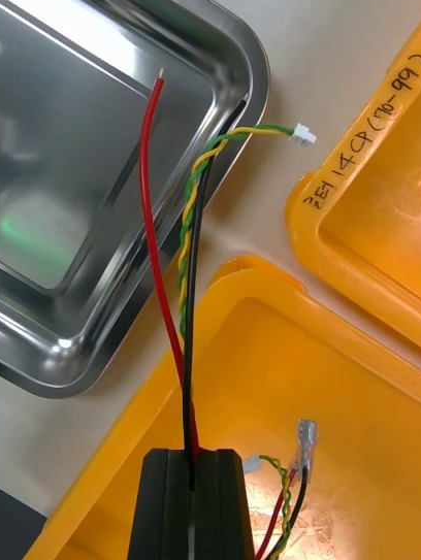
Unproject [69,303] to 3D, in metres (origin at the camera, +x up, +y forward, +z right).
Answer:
(-0.016, 0.280, -0.098)

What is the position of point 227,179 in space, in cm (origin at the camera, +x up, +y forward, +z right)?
(6.3, 25.4, 1.1)

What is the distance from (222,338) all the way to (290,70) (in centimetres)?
17.4

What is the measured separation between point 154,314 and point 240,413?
9.5 cm

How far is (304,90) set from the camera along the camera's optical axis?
0.781ft

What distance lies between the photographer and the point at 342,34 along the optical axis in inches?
9.00

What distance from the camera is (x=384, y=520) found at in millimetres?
315

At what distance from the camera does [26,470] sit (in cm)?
32.3

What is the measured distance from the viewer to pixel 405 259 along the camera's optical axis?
261 millimetres

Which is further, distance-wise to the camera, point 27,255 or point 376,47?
point 27,255

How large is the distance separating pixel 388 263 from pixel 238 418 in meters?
0.148

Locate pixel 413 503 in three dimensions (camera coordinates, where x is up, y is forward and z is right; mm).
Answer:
(-165, 310, 149)

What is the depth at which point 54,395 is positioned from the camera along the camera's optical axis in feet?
0.881

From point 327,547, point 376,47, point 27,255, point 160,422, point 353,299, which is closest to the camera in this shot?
point 353,299

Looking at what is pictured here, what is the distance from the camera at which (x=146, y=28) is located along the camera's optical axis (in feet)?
0.749

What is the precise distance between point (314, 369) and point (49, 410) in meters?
0.199

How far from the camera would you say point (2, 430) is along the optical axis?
315mm

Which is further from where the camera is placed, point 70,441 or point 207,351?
point 70,441

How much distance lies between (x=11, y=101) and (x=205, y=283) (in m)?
0.169

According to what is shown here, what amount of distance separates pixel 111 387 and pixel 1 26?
0.247 metres

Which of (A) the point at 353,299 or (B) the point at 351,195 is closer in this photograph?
(A) the point at 353,299

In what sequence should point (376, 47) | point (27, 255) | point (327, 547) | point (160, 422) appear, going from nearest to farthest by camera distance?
point (376, 47), point (27, 255), point (160, 422), point (327, 547)

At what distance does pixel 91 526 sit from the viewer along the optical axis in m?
0.331
